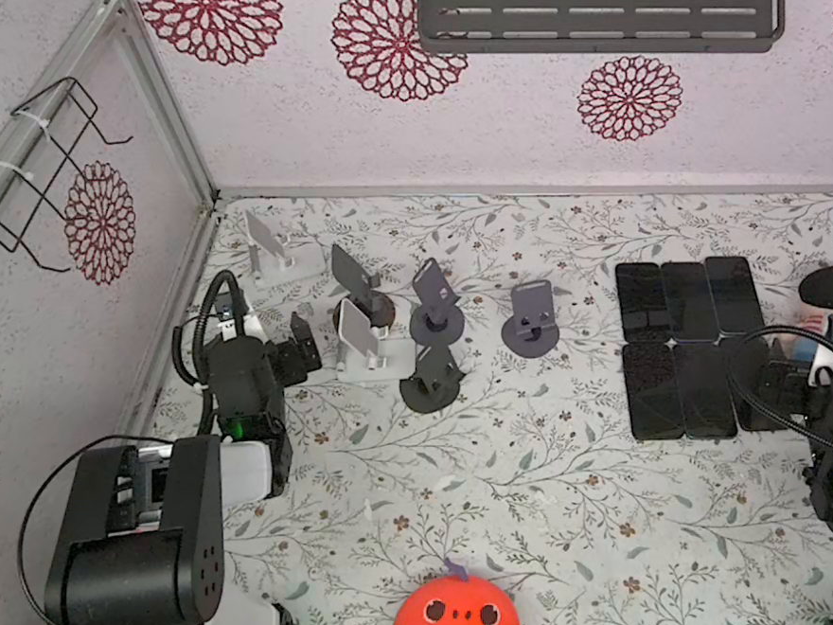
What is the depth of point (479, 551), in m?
0.852
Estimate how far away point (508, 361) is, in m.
1.026
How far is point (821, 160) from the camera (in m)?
1.246
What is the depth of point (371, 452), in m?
0.937
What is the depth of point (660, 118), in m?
1.189
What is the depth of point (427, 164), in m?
1.253
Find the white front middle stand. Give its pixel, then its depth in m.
(356, 331), 0.982 m
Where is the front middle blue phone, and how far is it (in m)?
(688, 287), 1.097 m
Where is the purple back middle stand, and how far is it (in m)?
(531, 331), 1.004 m
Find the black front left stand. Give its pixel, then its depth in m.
(436, 382), 0.952 m
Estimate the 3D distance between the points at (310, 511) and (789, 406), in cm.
61.2
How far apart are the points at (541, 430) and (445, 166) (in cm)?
51.4
